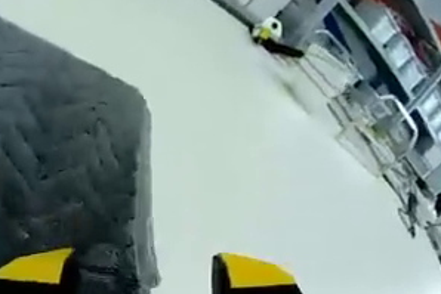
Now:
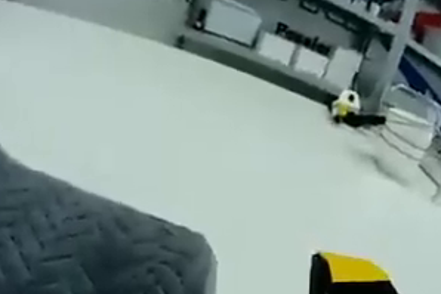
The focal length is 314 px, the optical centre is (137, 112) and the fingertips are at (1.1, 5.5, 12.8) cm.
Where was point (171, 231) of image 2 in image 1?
[109, 81]
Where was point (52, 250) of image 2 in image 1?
out of view
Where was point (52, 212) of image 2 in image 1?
out of view
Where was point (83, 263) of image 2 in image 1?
[27, 96]
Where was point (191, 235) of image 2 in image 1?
[127, 87]
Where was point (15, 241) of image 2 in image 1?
out of view
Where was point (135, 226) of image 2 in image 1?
[76, 71]
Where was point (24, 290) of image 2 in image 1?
out of view
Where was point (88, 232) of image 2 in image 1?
[31, 68]
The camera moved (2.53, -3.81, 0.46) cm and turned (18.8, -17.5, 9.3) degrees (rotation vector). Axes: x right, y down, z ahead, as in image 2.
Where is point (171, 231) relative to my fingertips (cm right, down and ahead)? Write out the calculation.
In image 1: (109, 81)
Lens distortion: too large to triangulate
Depth by eye ~ 21.2 cm
Right of the camera ~ 2.4 cm
Down from the camera ~ 8.5 cm
Offset = (right, down, depth) - fingertips = (2.4, 8.5, 21.2) - (1.1, 5.5, 12.8) = (1.3, 3.0, 8.4) cm
Would the fingertips close on that exact spot? no
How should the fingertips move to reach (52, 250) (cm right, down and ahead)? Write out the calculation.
In image 1: out of view, so can't triangulate
Depth by eye ~ 17.4 cm
Right of the camera ~ -5.2 cm
Down from the camera ~ 8.5 cm
Offset = (right, down, depth) - fingertips = (-5.2, 8.5, 17.4) - (1.1, 5.5, 12.8) = (-6.3, 3.0, 4.6) cm
Would the fingertips close on that exact spot? no
